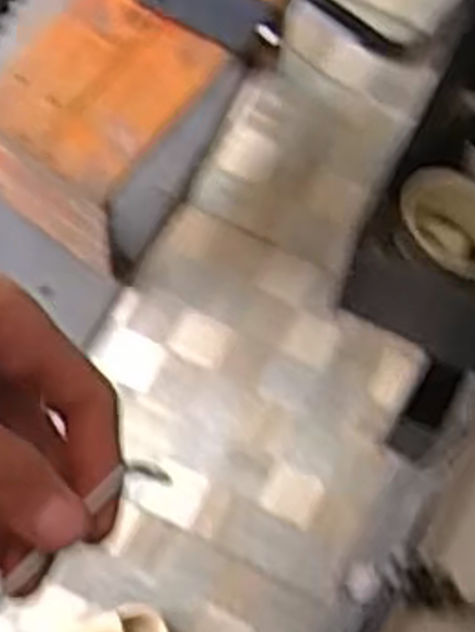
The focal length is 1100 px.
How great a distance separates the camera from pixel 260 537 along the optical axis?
4.594 feet

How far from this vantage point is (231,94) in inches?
61.93

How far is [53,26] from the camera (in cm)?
137.1

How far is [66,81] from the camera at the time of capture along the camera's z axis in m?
1.346

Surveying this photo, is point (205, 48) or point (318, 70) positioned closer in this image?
point (205, 48)

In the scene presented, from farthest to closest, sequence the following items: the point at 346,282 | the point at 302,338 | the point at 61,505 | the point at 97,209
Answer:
1. the point at 302,338
2. the point at 97,209
3. the point at 346,282
4. the point at 61,505

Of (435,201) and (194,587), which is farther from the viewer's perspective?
(194,587)

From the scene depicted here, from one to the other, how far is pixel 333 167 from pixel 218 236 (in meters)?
0.210

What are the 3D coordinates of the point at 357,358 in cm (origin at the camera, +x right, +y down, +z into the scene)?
(16.3, 5.9, 149.6)

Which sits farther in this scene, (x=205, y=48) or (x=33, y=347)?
(x=205, y=48)

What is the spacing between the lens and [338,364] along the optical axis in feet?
4.901

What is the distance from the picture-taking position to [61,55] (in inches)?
53.40

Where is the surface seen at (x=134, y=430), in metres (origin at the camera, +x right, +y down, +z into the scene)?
(-0.137, 0.152, 1.443)

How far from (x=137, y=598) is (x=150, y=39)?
0.693 m

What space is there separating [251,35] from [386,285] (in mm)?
678

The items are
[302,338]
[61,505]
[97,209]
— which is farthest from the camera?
[302,338]

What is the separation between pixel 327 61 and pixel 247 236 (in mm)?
279

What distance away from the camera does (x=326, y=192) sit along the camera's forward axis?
1.526 meters

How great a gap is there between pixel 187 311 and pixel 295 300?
0.495 ft

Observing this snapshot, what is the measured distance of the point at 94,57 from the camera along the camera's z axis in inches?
53.24

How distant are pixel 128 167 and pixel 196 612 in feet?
1.834

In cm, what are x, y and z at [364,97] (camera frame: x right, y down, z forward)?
(18.3, -31.4, 161.5)

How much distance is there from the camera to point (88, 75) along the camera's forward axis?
1.349m
